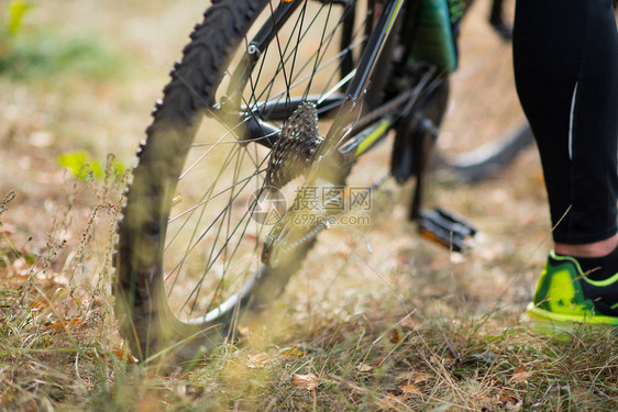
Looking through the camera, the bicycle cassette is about 924mm away.
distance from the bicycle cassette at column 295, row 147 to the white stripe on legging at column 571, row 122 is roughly 358mm
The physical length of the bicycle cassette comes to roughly 117mm.
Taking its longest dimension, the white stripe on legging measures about 100mm.
